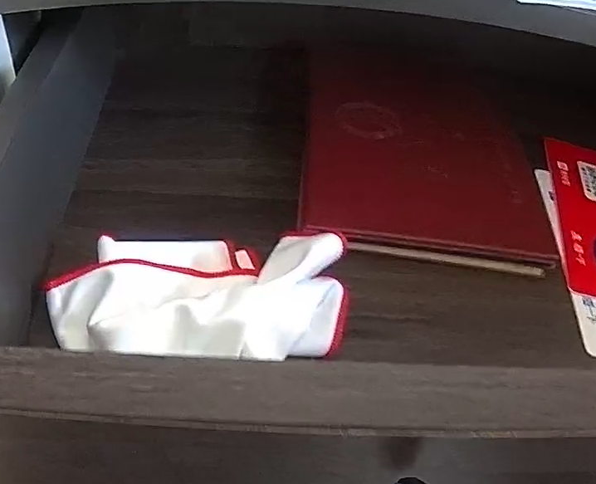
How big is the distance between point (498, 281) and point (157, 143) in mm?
236

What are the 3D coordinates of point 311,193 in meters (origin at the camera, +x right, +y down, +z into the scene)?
(0.008, -0.028, 0.356)

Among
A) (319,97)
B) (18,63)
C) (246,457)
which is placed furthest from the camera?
(319,97)

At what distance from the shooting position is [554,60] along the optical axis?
0.509m

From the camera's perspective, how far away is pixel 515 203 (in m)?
0.369

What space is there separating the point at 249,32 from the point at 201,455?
1.428ft

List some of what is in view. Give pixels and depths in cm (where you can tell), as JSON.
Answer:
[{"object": "dark wooden drawer", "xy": [276, 393]}, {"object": "dark red book", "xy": [417, 169], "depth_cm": 38.1}]

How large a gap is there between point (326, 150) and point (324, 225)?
68 mm

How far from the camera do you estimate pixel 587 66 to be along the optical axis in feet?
1.669

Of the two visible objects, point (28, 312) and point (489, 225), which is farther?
point (489, 225)

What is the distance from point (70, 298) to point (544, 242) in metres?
0.267

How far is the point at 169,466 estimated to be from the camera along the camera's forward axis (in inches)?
5.30

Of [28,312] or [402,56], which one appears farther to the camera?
[402,56]

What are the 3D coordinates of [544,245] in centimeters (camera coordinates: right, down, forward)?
(14.7, -0.2, 34.7)

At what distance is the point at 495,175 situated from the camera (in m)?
0.386

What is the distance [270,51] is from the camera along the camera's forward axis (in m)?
0.502

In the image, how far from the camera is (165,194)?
0.371 m

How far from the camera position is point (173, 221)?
1.162 feet
